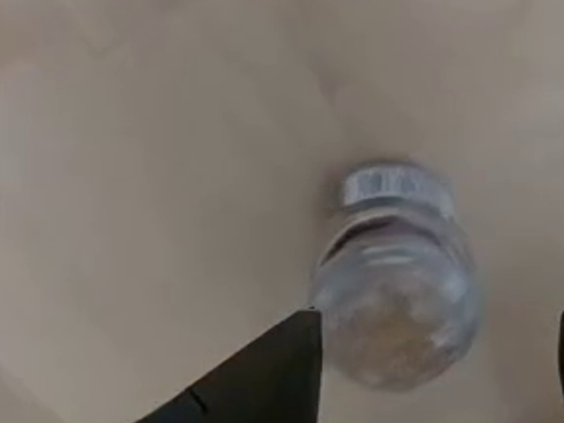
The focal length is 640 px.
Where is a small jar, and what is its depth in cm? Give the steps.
Pixel: (397, 298)
Edge pixels: (313, 296), (469, 256)
Span in pixels = sqrt((469 - 313)^2 + (296 - 256)^2) = 161 px
Physical span ≈ 3.6 cm
Distance = focal length * physical span / span in pixels = 640 * 3.6 / 161 = 14.3 cm
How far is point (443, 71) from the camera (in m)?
0.166
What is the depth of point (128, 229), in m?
0.183
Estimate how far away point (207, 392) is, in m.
0.073
